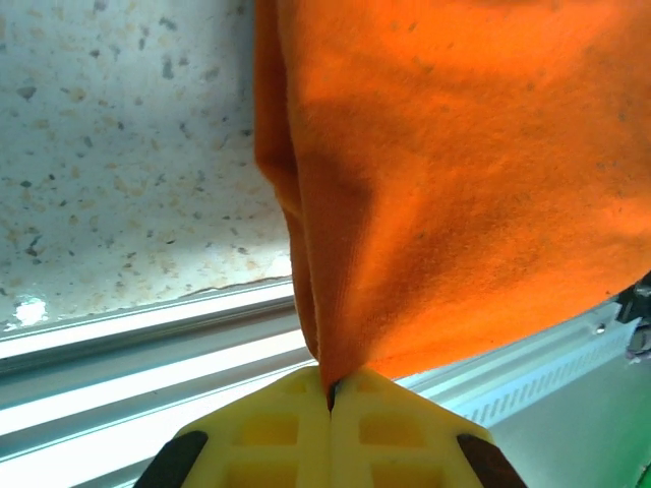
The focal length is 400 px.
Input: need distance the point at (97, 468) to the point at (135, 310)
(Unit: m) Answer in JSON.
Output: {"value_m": 0.061}
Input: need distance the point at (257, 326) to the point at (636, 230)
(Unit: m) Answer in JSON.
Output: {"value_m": 0.179}
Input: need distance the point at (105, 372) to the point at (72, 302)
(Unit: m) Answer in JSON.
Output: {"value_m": 0.027}
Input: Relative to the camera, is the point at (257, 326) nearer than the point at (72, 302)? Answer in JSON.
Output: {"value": false}
